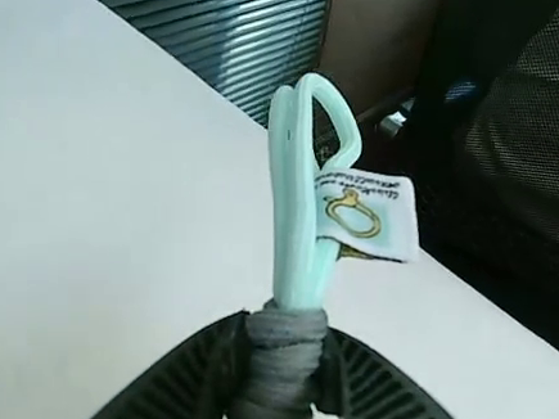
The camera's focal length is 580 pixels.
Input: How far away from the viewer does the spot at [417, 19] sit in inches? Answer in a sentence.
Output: From the lens, the spot at [417, 19] is about 58.1 inches away.
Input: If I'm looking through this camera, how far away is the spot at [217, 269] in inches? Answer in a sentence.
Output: The camera depth at the spot at [217, 269] is 17.4 inches.
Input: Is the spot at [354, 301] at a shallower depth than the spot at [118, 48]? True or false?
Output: true
